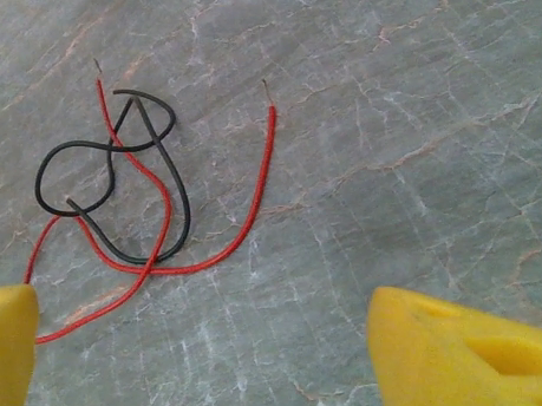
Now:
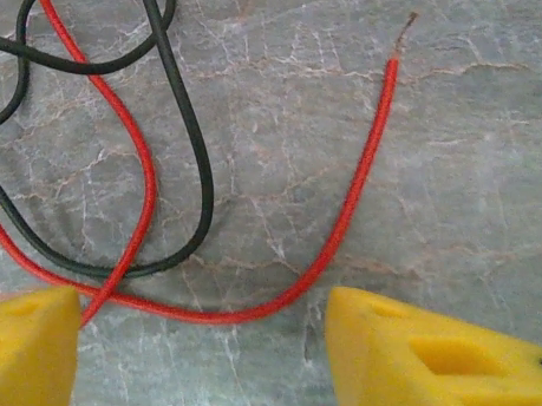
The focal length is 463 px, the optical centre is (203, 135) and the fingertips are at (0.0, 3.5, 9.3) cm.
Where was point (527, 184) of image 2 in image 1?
[346, 138]
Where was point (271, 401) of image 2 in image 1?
[237, 302]
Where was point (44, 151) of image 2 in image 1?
[122, 214]
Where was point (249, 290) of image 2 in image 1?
[221, 245]
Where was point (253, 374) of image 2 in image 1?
[227, 290]
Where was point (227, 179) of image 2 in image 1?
[205, 193]
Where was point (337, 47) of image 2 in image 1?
[248, 112]
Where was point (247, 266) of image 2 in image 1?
[218, 233]
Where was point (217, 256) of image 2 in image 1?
[204, 234]
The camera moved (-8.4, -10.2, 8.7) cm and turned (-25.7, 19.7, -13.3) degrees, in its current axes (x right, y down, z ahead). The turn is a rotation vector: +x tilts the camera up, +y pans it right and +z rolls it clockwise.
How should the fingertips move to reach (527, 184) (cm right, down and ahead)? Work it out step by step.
In image 1: (346, 138)
Lens distortion: small
Corrected for the turn = (346, 138) rotated by (25.7, -19.7, 13.3) degrees = (207, -62)
Parallax in x = 207 - 527 = -320 px
Pixels from centre = 207 - 203 = 4 px
Depth = (focal length · move right - pixels from centre · move ahead) / parallax = (463 · (-8.4) - 4 · 8.7) / (-320) = (-3889.2 - 34.8) / (-320) = -3924 / (-320) = 12.3 cm
Right of the camera = (x - centre x) · depth / focal length = (527 - 203) · 12.3 / 463 = 8.6 cm
Down from the camera = (y - centre y) · depth / focal length = (184 - 135) · 12.3 / 463 = 1.3 cm
From the fingertips = (right, down, depth) - fingertips = (8.6, 1.3, 12.3) - (0.0, 3.5, 9.3) = (8.6, -2.2, 3.0) cm
Would closing now pinch that exact spot? no
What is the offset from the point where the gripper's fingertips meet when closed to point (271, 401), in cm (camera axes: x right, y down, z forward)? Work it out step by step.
In image 1: (237, 302)
Lens distortion: small
Corrected for the turn = (237, 302) rotated by (25.7, -19.7, 13.3) degrees = (61, 74)
Parallax in y = 74 - 401 = -327 px
Pixels from centre = 74 - 135 = -61 px
Depth = (focal length · move down - pixels from centre · move ahead) / parallax = (463 · (-10.2) - (-61) · 8.7) / (-327) = (-4722.6 - (-530.7)) / (-327) = -4191.9 / (-327) = 12.8 cm
Right of the camera = (x - centre x) · depth / focal length = (271 - 203) · 12.8 / 463 = 1.9 cm
Down from the camera = (y - centre y) · depth / focal length = (401 - 135) · 12.8 / 463 = 7.4 cm
From the fingertips = (right, down, depth) - fingertips = (1.9, 7.4, 12.8) - (0.0, 3.5, 9.3) = (1.9, 3.9, 3.5) cm
Would closing now pinch that exact spot? no
